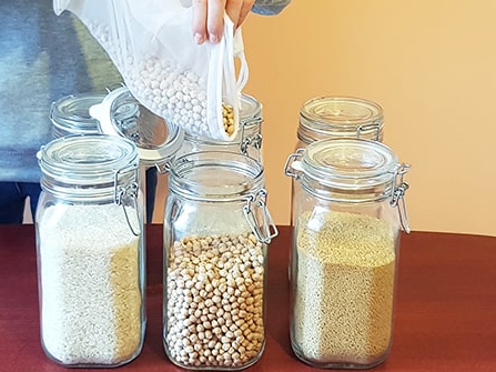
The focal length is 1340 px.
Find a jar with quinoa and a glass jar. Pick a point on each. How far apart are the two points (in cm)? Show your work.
Jar with quinoa: pixel (345, 252), depth ~ 127.4 cm
Glass jar: pixel (91, 252), depth ~ 126.5 cm
Offset across the image ~ 24.2 cm
Depth offset = 127.4 - 126.5 = 0.9 cm
Straight-line distance = sqrt(offset across the image**2 + depth offset**2) = sqrt(24.2**2 + 0.9**2) = 24.2 cm
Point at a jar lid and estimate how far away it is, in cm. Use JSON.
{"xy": [87, 159], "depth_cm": 129.9}
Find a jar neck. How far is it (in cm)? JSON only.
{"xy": [94, 189], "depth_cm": 127.8}
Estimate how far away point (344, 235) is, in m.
1.285
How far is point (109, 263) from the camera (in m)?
1.271
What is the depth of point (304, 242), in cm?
130.3
